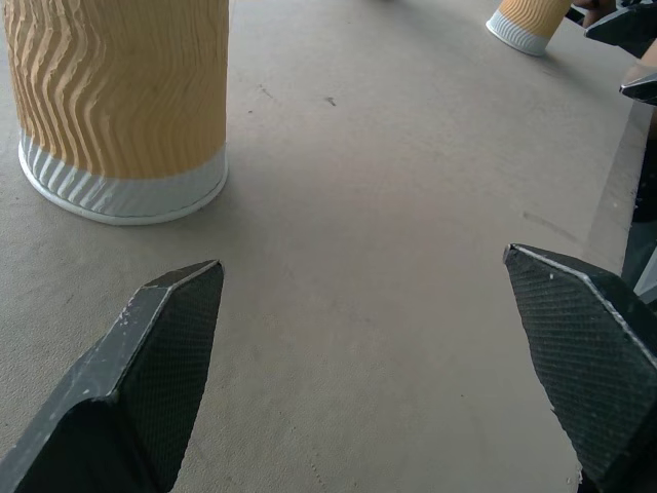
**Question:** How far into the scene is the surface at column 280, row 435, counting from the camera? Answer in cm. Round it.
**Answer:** 11 centimetres

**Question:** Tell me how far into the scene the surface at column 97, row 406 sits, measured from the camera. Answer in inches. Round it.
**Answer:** 2 inches

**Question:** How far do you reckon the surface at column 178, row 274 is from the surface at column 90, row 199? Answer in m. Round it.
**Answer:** 0.08 metres

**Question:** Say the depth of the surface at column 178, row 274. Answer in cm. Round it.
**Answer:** 8 centimetres

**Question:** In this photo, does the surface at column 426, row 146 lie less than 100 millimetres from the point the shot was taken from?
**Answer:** no

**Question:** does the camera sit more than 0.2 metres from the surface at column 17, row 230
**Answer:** no

